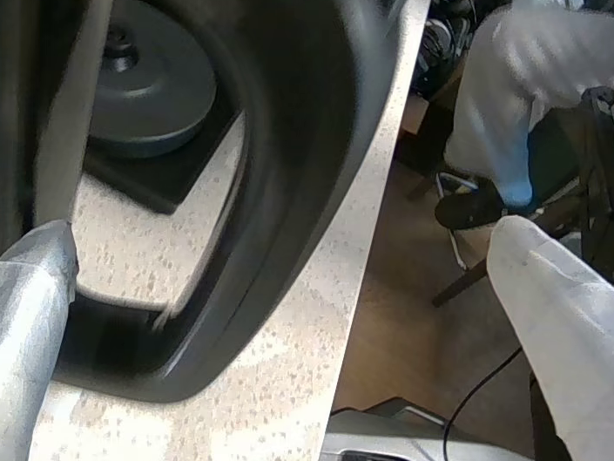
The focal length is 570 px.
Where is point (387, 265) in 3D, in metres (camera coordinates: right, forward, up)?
(0.216, 1.608, -0.098)

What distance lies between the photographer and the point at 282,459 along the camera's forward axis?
0.266m

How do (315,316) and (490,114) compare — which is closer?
(315,316)

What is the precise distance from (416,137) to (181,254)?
5.177 ft

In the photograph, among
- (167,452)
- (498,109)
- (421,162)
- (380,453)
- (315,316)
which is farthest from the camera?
(421,162)

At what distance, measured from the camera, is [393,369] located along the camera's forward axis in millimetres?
1410

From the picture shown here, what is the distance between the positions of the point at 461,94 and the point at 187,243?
1.238 meters

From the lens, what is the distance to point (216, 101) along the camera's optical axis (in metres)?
0.389

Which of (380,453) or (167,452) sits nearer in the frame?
(167,452)

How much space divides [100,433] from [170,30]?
284mm

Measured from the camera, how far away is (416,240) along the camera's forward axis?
171.3 centimetres

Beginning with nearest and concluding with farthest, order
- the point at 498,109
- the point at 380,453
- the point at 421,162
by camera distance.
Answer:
1. the point at 380,453
2. the point at 498,109
3. the point at 421,162

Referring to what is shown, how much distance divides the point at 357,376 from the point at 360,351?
0.068m

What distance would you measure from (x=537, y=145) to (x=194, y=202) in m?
1.264

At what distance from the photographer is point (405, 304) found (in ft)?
5.100

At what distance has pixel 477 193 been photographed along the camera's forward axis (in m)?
1.545

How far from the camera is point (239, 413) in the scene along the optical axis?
0.889 feet

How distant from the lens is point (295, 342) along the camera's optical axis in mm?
310

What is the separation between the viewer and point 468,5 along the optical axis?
1915 millimetres

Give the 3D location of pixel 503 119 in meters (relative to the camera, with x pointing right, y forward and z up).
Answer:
(0.446, 1.384, 0.252)

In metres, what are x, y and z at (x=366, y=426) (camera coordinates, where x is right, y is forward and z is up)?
(0.106, 1.033, -0.358)

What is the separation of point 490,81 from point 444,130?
1.449 ft
